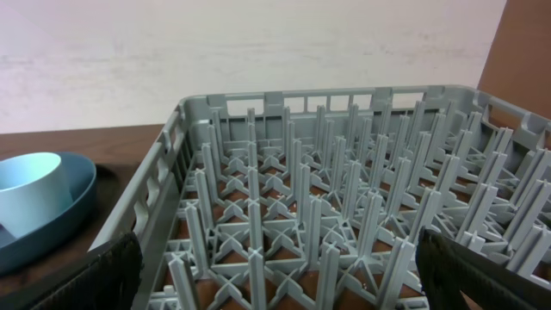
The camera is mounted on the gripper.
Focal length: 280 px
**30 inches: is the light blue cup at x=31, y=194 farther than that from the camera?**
No.

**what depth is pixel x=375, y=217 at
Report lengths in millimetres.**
258 millimetres.

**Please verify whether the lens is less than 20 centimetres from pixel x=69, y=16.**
No.

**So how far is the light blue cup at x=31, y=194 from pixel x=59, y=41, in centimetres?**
36 centimetres.

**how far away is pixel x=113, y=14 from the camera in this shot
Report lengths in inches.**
19 inches.

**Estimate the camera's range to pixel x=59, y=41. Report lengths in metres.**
0.50 metres.

